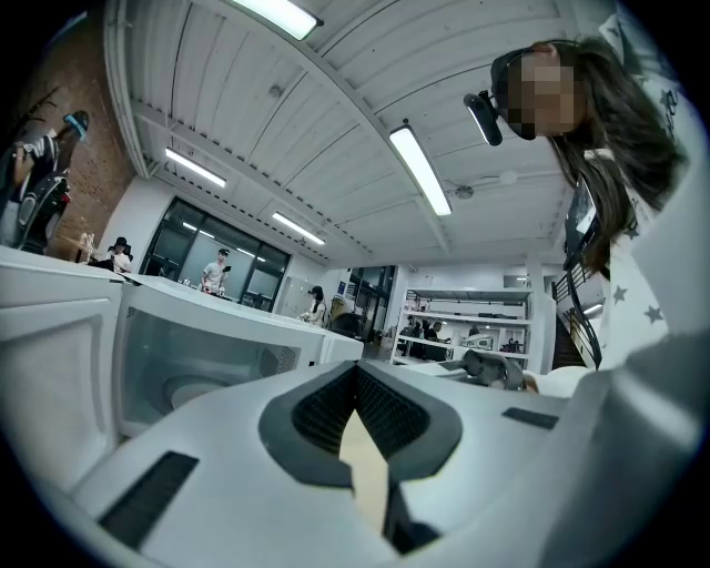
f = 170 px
Prompt: Is point (411, 352) nearer the camera than the microwave located at (222, 332), or is it the reverse?
Response: The microwave located at (222, 332).

Prompt: distance from point (303, 163) to the microwave located at (222, 332)?
Response: 247 cm.

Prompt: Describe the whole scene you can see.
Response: Through a round fisheye view, your dark gripper jaws are in front, with an open white microwave to the left and a long-haired person in a star-patterned top leaning in on the right. Behind them is a bright room with a white corrugated ceiling, strip lights, a brick wall and white shelving. Several other people are standing or sitting further back.

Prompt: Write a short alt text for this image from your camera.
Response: Fisheye view past dark gripper jaws in a bright workshop-like room, with an open white microwave and several people around.

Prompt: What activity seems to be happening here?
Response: A person with head-mounted gear seems to be using a hand-held gripper near an open white microwave, perhaps to record a demonstration.

